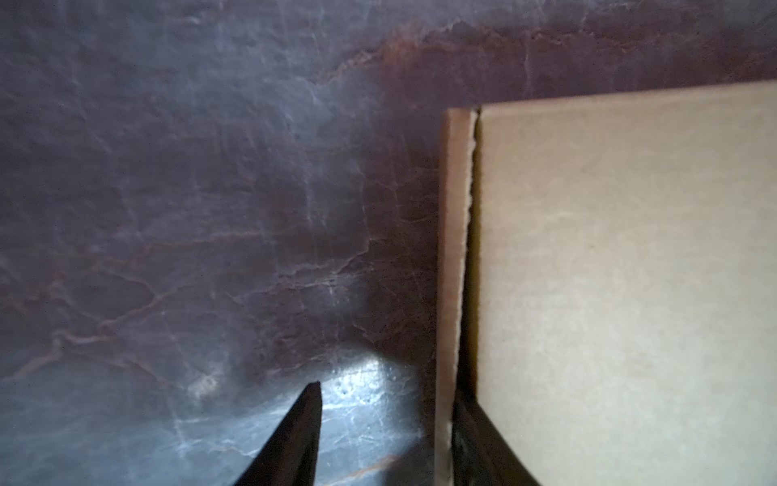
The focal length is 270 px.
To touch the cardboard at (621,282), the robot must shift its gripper 72 mm right, 41 mm up and 6 mm forward.
